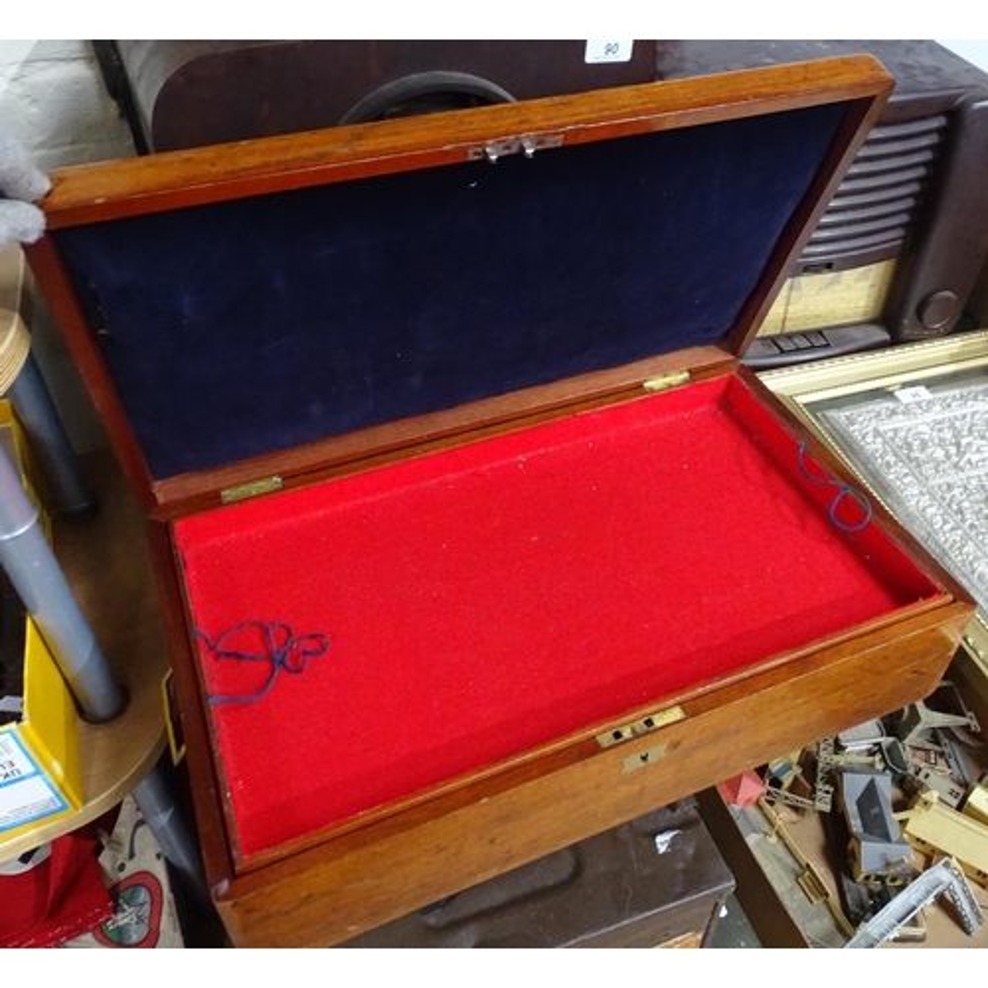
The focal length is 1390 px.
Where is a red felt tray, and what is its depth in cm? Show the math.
Position in the image: (514, 597)
Edges: (212, 686), (858, 508)
Size in pixels = √((858 − 212)² + (686 − 508)²) = 670 px
True size ≈ 42.7 cm
Depth = focal length × true size ÷ size in pixels = 1390 × 42.7 ÷ 670 = 88.6 cm
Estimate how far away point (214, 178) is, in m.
0.696
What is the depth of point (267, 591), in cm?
87.0
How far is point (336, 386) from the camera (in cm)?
85.6
